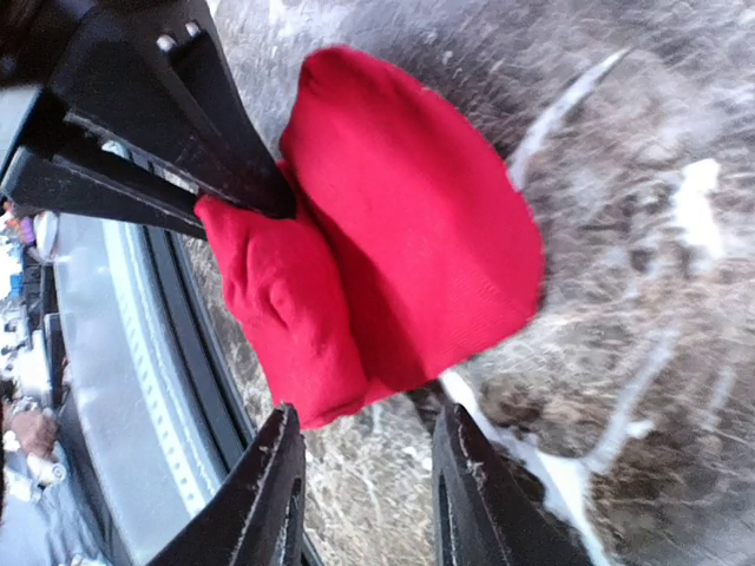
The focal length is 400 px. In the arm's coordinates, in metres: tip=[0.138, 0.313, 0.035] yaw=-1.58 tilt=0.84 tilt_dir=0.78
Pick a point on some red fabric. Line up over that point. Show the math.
Red fabric: at (428, 280)
Going straight down, the gripper lands at: (439, 393)
Error right in the image ~ 0.001 m
Error up in the image ~ 0.030 m
Image right, in the arm's axes = (cos(yaw), sin(yaw)) = (cos(-1.58), sin(-1.58)) = (-0.009, -1.000)
Image up, in the arm's axes = (-sin(yaw), cos(yaw)) = (1.000, -0.009)
Move = error right * image right + error up * image up = 0.001 * (-0.009, -1.000) + 0.030 * (1.000, -0.009) = (0.030, -0.001) m
Goal = tip + move = (0.138, 0.313) + (0.030, -0.001) = (0.168, 0.312) m
Length of the move = sqrt(0.030**2 + (-0.001)**2) = 0.030 m
Lined up before moving (within 0.02 m)? 0.030 >= 0.02, so no
